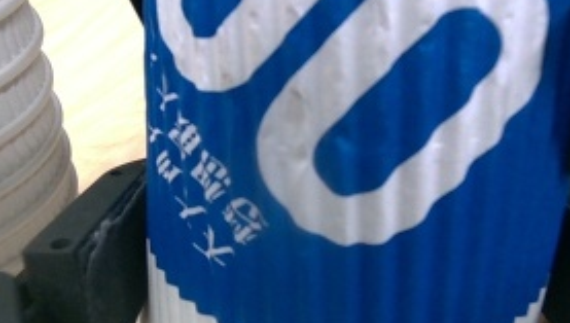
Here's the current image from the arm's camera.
Question: Order the point at (435, 274) and the point at (13, 132) by distance to the camera: which is closest?
[1] the point at (13, 132)
[2] the point at (435, 274)
Answer: 2

Question: Order the point at (198, 56) and the point at (11, 140) by distance to the camera: which is closest?
[1] the point at (198, 56)
[2] the point at (11, 140)
Answer: 1

Question: Order the point at (198, 36) and the point at (95, 128) by distance to the camera: which is closest?
[1] the point at (198, 36)
[2] the point at (95, 128)
Answer: 1

Question: Report the depth value at the point at (77, 140).
[1] 47.5 cm
[2] 27.0 cm
Answer: 2

Question: Straight-line distance, the point at (11, 140) to the point at (77, 140)?
[1] 16.0 cm
[2] 11.1 cm
[3] 7.7 cm
[4] 5.3 cm
Answer: 1

Question: Roughly how far is the point at (198, 56) from the point at (435, 274) in the actual scene?
[1] 3.7 cm
[2] 1.9 cm
Answer: 1

